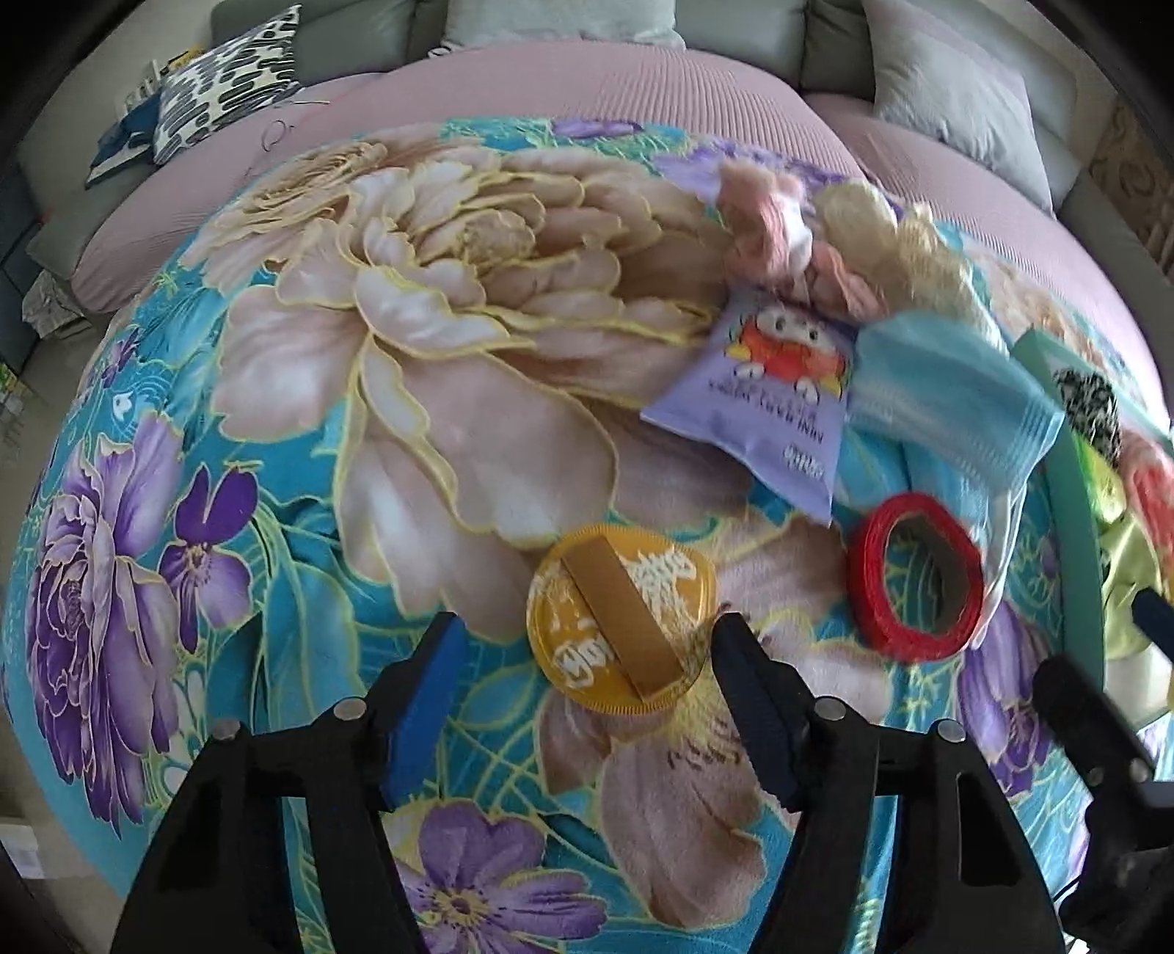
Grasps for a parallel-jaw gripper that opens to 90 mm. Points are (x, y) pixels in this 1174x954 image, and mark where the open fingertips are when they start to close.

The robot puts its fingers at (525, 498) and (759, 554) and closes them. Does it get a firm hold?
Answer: No

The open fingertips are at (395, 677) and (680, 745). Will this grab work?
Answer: No

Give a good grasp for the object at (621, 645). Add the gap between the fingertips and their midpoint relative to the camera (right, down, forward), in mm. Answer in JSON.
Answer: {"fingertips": [[520, 536], [718, 704]], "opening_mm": 75, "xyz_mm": [9, 32, 121]}

